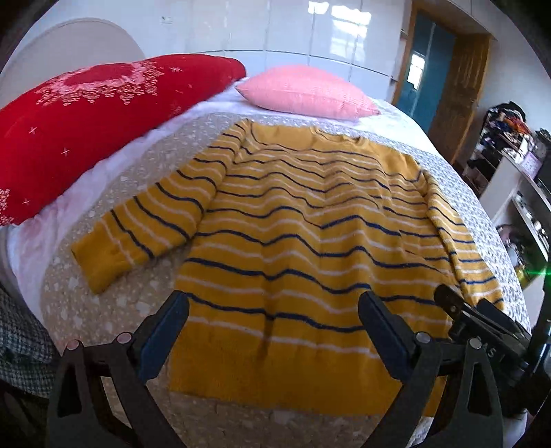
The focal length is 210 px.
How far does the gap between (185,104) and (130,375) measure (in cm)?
71.1

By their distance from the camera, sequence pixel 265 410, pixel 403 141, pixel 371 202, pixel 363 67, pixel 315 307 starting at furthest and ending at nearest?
pixel 363 67, pixel 403 141, pixel 371 202, pixel 315 307, pixel 265 410

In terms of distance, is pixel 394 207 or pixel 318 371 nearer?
pixel 318 371

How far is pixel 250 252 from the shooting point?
0.736 ft

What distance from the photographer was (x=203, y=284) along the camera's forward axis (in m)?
0.198

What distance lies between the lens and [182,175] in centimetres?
29.5

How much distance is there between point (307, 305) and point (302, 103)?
0.593 metres

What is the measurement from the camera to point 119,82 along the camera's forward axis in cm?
29.4

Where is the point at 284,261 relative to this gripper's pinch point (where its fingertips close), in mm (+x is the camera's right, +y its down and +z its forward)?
(12, -7, 81)

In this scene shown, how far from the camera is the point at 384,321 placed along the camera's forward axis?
77 mm

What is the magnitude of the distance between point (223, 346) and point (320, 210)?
8.02 inches

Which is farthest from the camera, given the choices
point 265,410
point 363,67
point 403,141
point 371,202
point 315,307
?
point 363,67

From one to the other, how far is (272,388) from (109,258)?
0.226 metres

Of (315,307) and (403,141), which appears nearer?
(315,307)

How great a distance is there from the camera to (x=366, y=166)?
0.352 meters

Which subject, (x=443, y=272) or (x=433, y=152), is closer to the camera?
(x=443, y=272)

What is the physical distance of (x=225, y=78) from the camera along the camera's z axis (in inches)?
29.16

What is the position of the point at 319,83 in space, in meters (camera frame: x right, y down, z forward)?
(0.137, -0.445, 0.508)

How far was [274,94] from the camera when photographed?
53.9 centimetres

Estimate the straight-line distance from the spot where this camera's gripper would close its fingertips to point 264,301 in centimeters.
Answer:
7.0

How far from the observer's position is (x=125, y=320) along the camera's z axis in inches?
6.61

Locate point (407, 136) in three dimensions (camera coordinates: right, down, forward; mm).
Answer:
(510, -370, 629)

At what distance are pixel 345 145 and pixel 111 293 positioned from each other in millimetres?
486

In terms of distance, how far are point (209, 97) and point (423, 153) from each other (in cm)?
79.1

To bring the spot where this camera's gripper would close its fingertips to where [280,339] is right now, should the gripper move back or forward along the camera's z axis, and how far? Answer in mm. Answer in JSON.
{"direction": "forward", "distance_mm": 39}

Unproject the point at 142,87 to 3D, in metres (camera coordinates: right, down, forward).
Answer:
(-0.322, -0.360, 0.355)

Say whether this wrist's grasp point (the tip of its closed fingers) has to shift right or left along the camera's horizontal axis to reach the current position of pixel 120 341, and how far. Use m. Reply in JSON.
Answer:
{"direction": "left", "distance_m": 0.059}
